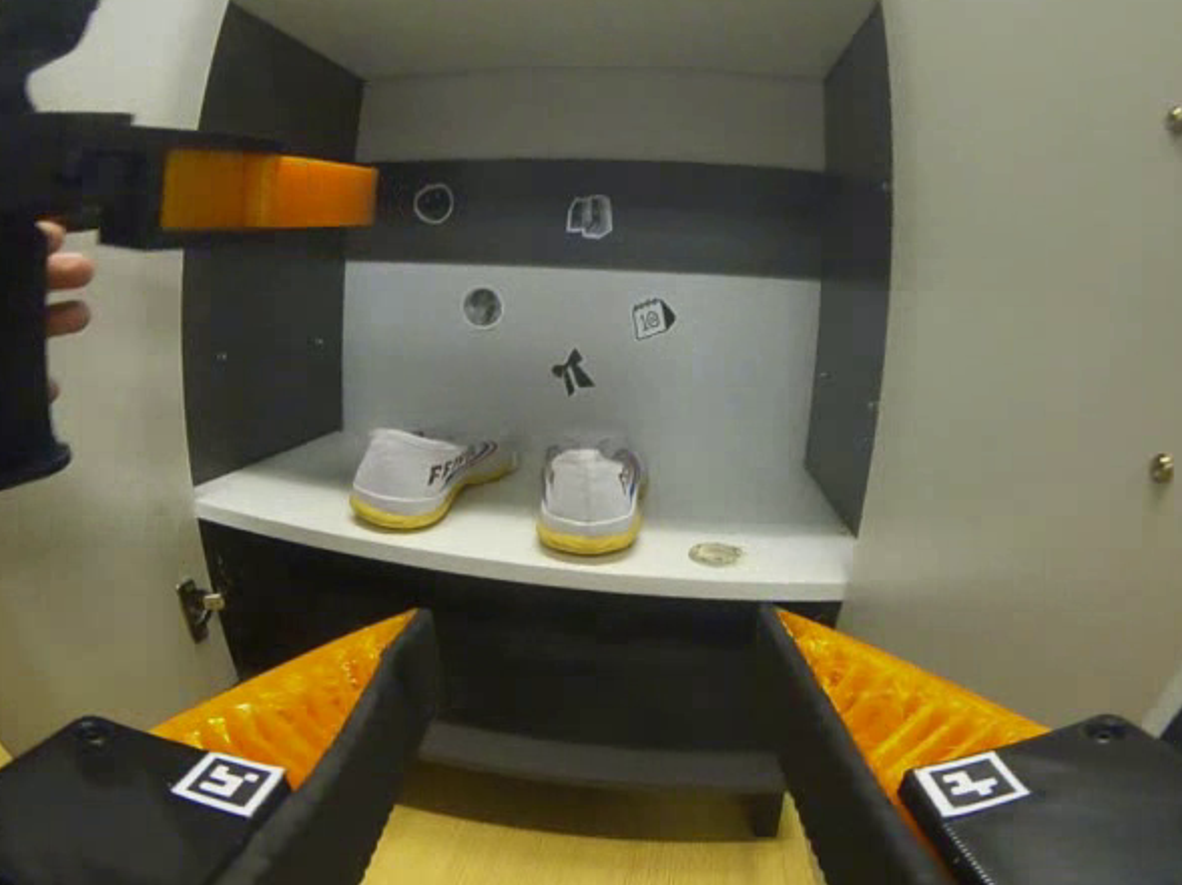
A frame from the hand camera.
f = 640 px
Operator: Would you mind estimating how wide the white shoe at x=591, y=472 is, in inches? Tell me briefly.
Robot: A grasp on the white shoe at x=591, y=472 requires a jaw opening of about 2.4in.
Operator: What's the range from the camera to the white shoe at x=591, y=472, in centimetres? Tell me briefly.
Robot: The camera is separated from the white shoe at x=591, y=472 by 37.0cm.
